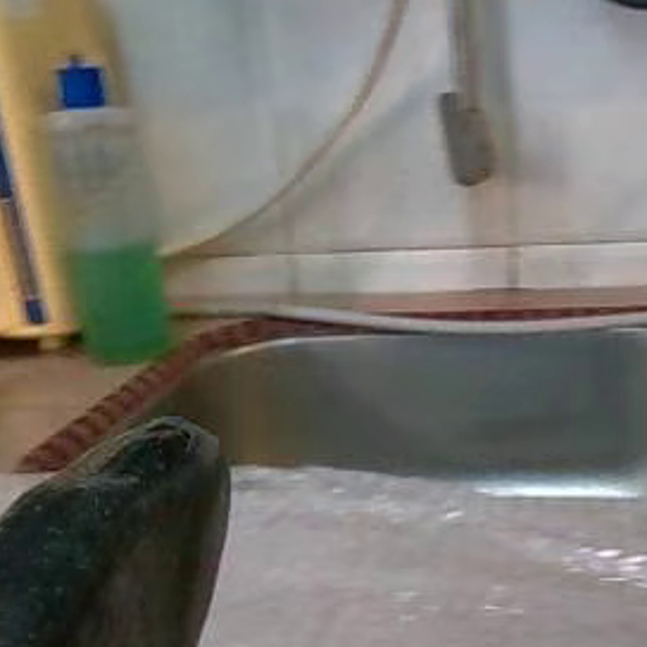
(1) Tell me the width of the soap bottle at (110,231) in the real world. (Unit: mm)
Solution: 58 mm
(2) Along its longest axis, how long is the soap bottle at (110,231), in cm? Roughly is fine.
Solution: 20 cm
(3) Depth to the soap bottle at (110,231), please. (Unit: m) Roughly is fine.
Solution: 0.63 m
